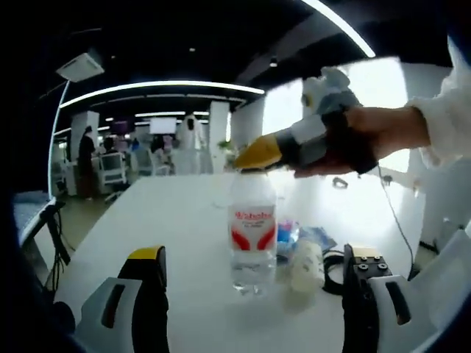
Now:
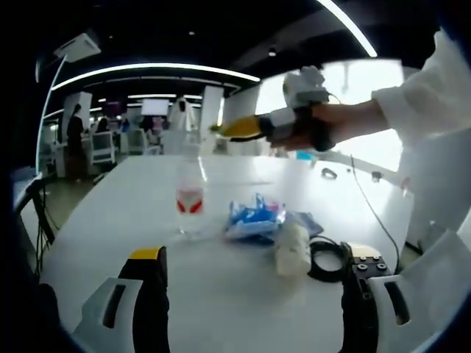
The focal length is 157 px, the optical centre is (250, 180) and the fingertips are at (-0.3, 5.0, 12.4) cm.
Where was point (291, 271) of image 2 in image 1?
[305, 288]
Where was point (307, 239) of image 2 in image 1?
[320, 255]
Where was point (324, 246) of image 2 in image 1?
[338, 259]
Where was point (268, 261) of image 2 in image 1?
[283, 279]
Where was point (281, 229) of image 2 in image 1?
[295, 248]
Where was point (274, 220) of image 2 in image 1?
[288, 240]
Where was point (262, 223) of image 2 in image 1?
[276, 243]
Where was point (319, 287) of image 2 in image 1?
[332, 300]
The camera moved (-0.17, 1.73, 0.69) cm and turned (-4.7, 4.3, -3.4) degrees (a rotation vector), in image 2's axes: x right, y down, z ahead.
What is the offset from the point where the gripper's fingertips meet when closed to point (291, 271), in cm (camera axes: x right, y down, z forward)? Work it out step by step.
Match in image 1: (305, 288)
Lens distortion: too large to triangulate
Estimated depth ≈ 19.9 cm
Right of the camera ≈ 6.2 cm
Down from the camera ≈ 13.6 cm
From the fingertips = (right, down, depth) − fingertips = (6.2, 13.6, 19.9) − (-0.3, 5.0, 12.4) = (6.5, 8.6, 7.5) cm
Would the fingertips close on that exact spot? no
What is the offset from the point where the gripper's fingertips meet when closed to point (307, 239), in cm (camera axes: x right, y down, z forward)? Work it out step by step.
Match in image 1: (320, 255)
Lens distortion: too large to triangulate
Estimated depth ≈ 23.7 cm
Right of the camera ≈ 9.7 cm
Down from the camera ≈ 9.9 cm
From the fingertips = (right, down, depth) − fingertips = (9.7, 9.9, 23.7) − (-0.3, 5.0, 12.4) = (10.0, 4.9, 11.3) cm
Would the fingertips close on that exact spot? no
